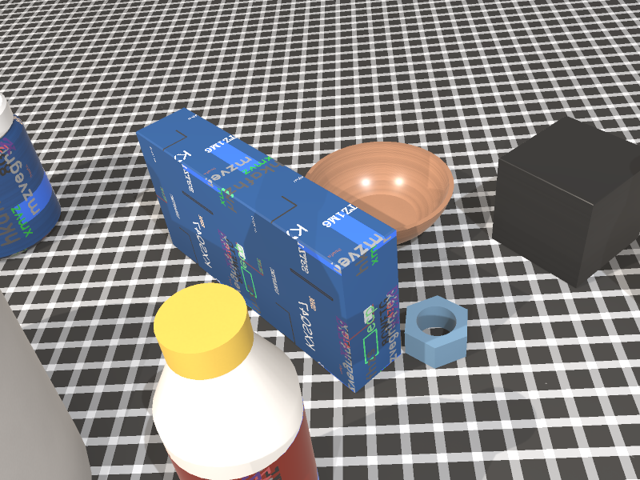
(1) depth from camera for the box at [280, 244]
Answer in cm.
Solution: approx. 32.0 cm
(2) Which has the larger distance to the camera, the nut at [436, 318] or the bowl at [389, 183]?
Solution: the bowl
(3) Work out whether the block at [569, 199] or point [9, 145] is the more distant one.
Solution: point [9, 145]
